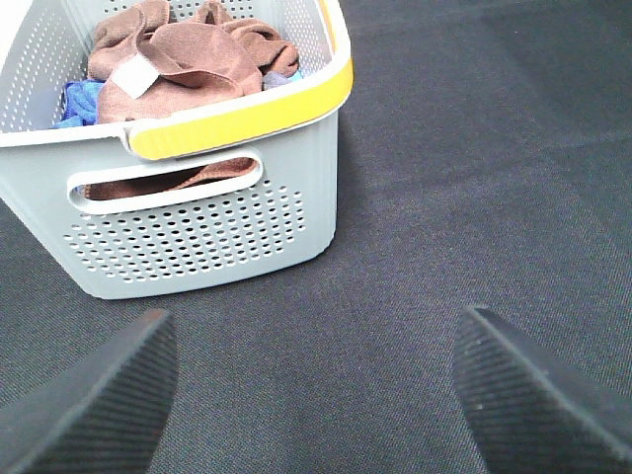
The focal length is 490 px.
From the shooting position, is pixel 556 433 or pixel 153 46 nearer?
pixel 556 433

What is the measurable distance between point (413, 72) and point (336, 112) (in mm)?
325

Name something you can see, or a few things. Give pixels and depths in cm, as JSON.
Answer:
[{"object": "blue cloth", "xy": [80, 99], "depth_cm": 47.9}, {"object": "towel", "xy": [193, 54], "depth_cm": 54.0}, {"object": "grey basket", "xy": [198, 238], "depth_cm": 36.7}, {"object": "black mat", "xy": [444, 197], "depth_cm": 48.1}]

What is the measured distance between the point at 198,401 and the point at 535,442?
1.059ft

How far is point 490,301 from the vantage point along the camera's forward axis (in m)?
0.405

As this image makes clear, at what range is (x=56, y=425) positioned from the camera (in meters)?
0.071

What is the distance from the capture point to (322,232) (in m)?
0.417

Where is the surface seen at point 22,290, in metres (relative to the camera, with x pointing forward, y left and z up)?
(0.437, 0.259, -0.067)

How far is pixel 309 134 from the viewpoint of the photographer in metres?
0.321

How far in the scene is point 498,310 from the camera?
1.311 feet

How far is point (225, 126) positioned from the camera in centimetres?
28.2

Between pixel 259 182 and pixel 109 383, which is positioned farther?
pixel 259 182

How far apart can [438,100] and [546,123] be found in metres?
0.121

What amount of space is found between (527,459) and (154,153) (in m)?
0.247

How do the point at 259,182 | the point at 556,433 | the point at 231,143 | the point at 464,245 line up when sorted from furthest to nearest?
the point at 464,245 → the point at 259,182 → the point at 231,143 → the point at 556,433

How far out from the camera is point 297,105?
291 mm

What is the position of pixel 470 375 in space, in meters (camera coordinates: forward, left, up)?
(0.111, -0.035, -0.036)

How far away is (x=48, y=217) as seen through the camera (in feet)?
1.070
